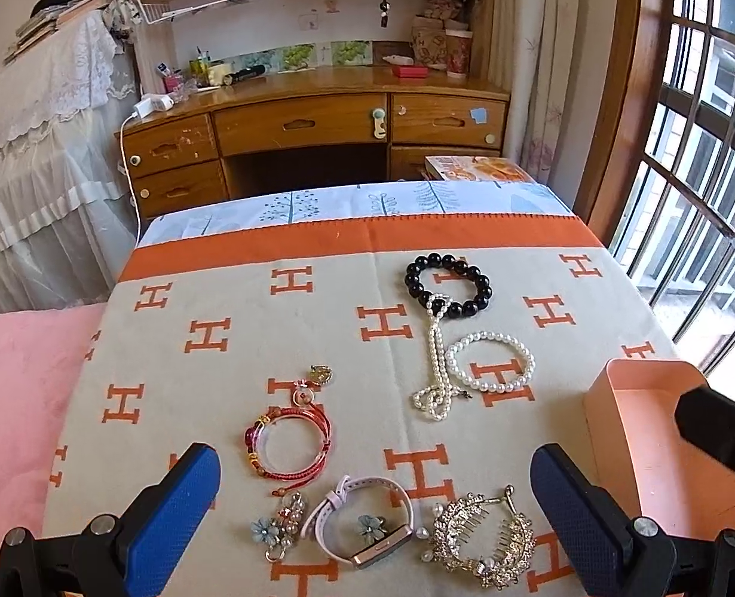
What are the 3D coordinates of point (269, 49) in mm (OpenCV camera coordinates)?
(-383, -1003, 1185)

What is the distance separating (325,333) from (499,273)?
202 mm

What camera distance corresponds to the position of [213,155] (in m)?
0.971

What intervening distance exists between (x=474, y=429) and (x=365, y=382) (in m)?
0.096

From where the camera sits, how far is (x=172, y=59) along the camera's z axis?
42.72 inches

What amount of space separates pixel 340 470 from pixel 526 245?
0.348m

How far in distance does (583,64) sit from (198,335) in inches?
41.61

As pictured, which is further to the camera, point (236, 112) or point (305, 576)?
point (236, 112)

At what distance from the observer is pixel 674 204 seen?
0.610 meters

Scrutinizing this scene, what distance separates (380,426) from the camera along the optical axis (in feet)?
0.871

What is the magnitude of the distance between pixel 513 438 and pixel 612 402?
83mm

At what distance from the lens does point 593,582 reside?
0.054 metres

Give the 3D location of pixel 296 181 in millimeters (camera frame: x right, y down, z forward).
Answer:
(-224, -374, 1109)

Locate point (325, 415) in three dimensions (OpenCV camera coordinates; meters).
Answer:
(-0.033, 0.090, 0.274)

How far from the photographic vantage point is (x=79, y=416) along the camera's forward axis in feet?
0.878

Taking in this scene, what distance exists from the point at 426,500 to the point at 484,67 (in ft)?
4.101

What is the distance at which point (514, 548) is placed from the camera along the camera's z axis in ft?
0.621

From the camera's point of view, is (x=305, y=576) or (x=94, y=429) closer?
(x=305, y=576)

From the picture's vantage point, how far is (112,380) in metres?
0.299

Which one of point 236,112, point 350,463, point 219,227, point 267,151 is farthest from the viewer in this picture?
point 267,151

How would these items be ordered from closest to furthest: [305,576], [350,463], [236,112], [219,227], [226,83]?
1. [305,576]
2. [350,463]
3. [219,227]
4. [236,112]
5. [226,83]

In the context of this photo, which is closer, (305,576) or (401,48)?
(305,576)

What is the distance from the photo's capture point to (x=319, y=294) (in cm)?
37.3
